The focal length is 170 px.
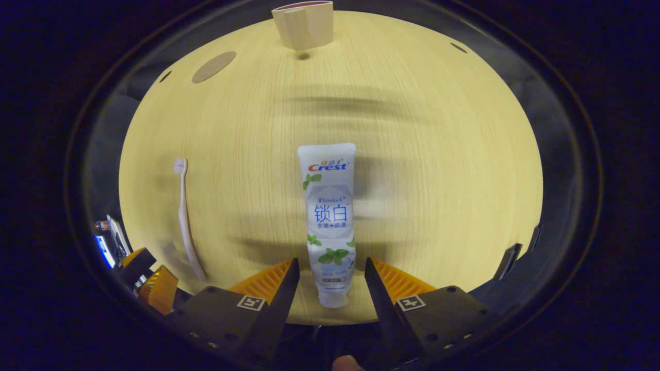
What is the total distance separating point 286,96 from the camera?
137 mm

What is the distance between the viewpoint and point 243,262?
15.2 centimetres

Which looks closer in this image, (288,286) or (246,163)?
(288,286)

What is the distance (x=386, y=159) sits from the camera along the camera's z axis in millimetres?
139

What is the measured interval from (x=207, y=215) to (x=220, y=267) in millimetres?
70

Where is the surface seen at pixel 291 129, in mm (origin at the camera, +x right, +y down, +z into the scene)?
(-33, -75, 140)

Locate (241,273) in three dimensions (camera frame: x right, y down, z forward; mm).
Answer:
(-94, 89, 154)

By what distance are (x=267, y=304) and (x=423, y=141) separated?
7.47 inches

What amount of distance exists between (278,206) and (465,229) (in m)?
0.20

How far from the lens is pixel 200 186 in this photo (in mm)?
148

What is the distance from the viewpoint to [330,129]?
13.8 centimetres

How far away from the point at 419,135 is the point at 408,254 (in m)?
0.13

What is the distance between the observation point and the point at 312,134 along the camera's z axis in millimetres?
139

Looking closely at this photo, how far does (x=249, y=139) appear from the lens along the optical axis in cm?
14.2

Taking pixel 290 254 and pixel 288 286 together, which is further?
pixel 290 254

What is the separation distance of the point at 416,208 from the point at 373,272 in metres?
0.08

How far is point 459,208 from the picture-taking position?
0.14m

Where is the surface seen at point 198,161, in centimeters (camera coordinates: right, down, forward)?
(-14.6, -5.2, 14.6)

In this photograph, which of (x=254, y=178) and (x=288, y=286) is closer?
(x=288, y=286)

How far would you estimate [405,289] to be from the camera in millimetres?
84

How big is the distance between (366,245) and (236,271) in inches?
5.63
